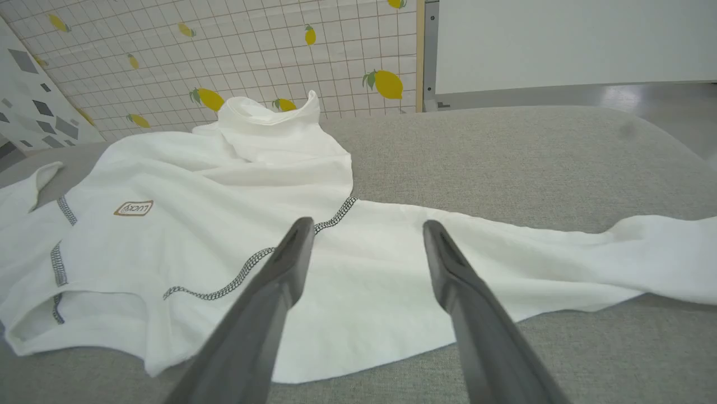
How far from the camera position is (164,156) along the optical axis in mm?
319

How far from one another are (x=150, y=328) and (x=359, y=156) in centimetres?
23.6

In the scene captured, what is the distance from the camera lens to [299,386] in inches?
6.26

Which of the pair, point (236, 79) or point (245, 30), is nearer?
point (245, 30)

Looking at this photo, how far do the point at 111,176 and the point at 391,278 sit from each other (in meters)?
0.346

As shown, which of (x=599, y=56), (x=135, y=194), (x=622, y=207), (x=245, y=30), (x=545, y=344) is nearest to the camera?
(x=545, y=344)

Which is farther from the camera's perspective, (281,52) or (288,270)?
(281,52)

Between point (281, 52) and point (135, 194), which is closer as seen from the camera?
point (135, 194)

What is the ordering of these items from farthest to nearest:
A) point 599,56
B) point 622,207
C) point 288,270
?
point 599,56 > point 622,207 > point 288,270

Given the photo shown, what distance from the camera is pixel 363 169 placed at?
0.949 feet

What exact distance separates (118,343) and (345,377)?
0.166 metres

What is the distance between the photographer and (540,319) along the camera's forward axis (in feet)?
0.570

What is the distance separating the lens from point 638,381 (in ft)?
0.458

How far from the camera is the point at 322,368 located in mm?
163

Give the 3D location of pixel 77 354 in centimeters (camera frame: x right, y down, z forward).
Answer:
(-20.5, 11.2, 18.9)

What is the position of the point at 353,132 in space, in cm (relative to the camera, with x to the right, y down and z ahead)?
(-0.5, -8.9, 35.5)

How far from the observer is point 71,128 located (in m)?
1.067

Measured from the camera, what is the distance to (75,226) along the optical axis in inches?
10.76

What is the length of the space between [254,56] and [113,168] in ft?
2.064

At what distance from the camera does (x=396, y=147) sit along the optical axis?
316 mm

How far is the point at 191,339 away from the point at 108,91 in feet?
3.883

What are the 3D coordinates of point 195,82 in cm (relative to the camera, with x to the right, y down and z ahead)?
(-53.2, -38.8, 88.8)

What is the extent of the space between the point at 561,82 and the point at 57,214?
4.213ft
